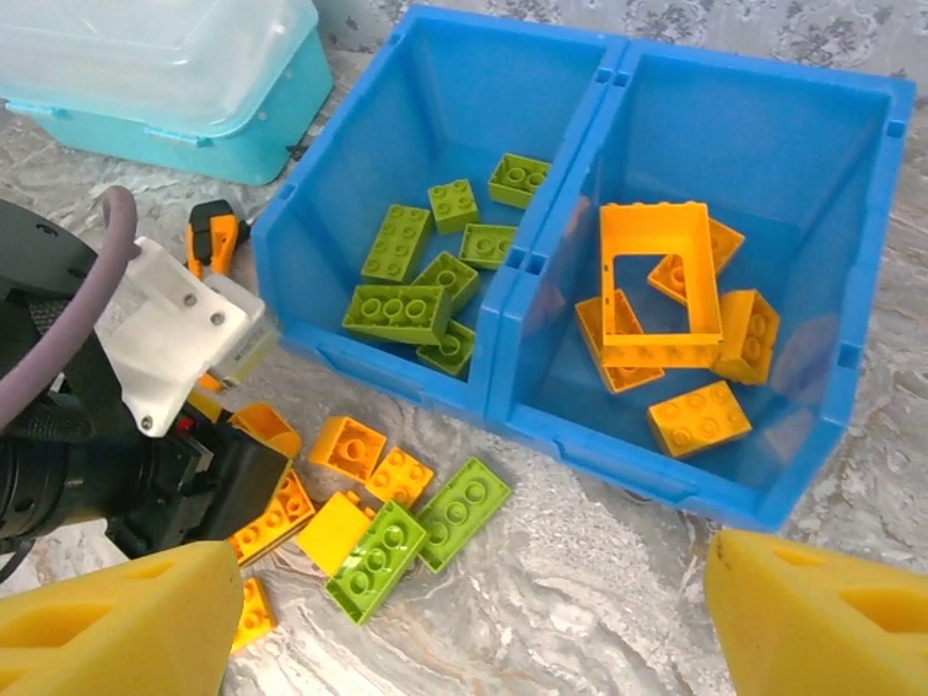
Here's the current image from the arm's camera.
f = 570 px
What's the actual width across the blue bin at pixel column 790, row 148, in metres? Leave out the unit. 0.152
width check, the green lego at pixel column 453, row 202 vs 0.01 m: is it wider Yes
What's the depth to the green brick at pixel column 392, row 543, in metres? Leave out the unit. 0.324
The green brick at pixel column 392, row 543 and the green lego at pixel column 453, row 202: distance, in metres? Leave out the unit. 0.241
